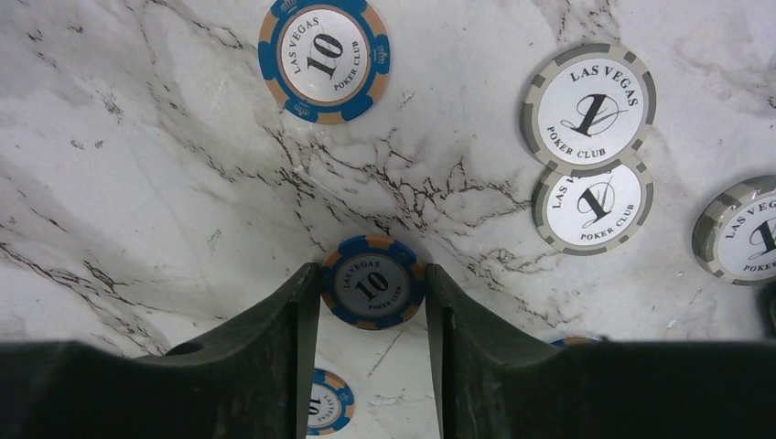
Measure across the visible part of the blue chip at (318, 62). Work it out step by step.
Actual size ~ 4.0 cm
Edge pixels: (259, 62), (390, 62)
Apparent size = 390 - 259 = 131 px
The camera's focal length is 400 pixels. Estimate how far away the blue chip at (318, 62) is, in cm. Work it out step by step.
Depth = focal length * actual size / apparent size = 400 * 4.0 / 131 = 12.2 cm
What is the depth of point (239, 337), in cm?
8.0
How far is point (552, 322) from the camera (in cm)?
16.0
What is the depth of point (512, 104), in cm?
12.5
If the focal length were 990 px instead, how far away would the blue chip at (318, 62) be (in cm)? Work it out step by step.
Depth = focal length * actual size / apparent size = 990 * 4.0 / 131 = 30.2 cm
